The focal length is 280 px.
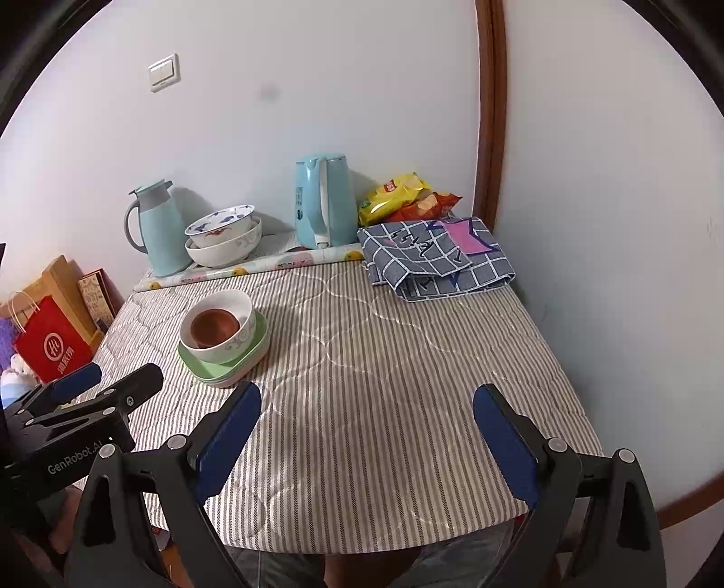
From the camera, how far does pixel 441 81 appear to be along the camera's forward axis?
492mm

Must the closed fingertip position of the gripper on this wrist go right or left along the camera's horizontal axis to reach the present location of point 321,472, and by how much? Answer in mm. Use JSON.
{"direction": "left", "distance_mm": 52}

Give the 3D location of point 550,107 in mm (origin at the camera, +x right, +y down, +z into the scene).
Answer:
(358, -393, 348)

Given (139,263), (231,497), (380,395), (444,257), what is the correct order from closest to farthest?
1. (231,497)
2. (380,395)
3. (444,257)
4. (139,263)

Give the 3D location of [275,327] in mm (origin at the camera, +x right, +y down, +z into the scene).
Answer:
(-149, 31, 436)

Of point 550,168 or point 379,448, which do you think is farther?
point 550,168

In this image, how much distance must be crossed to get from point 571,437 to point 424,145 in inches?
26.83

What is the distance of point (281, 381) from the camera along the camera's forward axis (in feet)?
1.177

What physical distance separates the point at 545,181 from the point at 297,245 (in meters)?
0.574

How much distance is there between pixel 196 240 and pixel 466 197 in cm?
70.2

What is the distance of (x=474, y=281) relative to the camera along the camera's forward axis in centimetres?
47.8

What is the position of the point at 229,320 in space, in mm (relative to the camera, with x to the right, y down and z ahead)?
(-199, 17, 366)

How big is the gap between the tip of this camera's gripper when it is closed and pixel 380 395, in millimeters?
223

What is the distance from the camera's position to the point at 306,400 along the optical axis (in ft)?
1.101

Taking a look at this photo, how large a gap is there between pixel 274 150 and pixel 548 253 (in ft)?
2.187

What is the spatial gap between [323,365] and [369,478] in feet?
0.557

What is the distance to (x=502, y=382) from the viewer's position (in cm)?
33.8

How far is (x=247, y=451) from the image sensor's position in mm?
282

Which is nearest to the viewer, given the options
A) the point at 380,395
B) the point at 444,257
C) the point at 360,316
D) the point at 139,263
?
the point at 380,395

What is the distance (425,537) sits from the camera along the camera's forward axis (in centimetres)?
20.7

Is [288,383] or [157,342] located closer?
[288,383]

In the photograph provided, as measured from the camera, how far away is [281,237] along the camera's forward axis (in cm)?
66.7

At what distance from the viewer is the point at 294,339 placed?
1.366ft

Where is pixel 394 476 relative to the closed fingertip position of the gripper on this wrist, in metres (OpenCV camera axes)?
(0.028, 0.145, 0.132)

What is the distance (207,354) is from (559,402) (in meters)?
0.479

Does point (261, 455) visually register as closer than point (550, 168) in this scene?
Yes

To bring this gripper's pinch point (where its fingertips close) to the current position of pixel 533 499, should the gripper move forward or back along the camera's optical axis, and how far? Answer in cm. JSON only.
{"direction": "back", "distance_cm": 7.3}
